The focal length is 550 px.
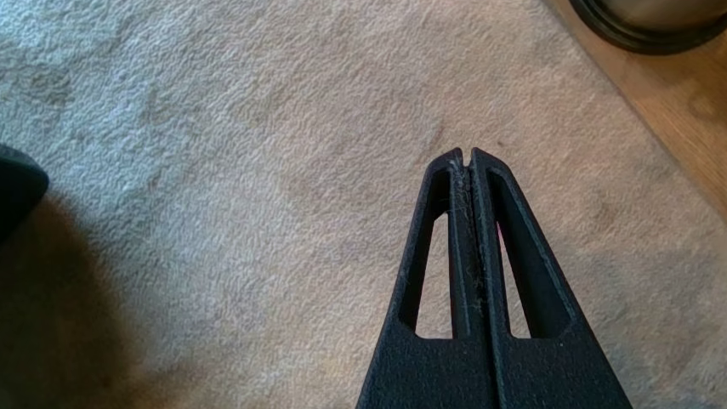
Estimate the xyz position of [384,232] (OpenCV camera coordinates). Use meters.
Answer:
(0.025, 0.033, 0.638)

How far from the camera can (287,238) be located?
25.54 inches

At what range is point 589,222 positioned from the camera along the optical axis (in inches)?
24.29

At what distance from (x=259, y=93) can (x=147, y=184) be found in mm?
166

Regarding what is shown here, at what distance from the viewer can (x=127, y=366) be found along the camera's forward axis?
66.6cm

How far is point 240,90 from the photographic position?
0.66m

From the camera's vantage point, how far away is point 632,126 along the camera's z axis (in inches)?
24.19

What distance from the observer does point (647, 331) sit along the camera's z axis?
23.99 inches

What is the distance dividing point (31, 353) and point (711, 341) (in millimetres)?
783

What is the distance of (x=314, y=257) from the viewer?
64.5 cm

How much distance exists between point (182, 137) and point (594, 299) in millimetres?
508

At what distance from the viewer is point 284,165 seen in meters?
0.65

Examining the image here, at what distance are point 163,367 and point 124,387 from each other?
51mm

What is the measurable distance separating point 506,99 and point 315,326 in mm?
340

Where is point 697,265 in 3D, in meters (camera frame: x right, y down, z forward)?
(0.384, 0.071, 0.605)

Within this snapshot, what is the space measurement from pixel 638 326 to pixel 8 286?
28.66 inches

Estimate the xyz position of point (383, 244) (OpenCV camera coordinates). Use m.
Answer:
(0.024, 0.046, 0.638)

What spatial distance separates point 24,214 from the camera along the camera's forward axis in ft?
2.19
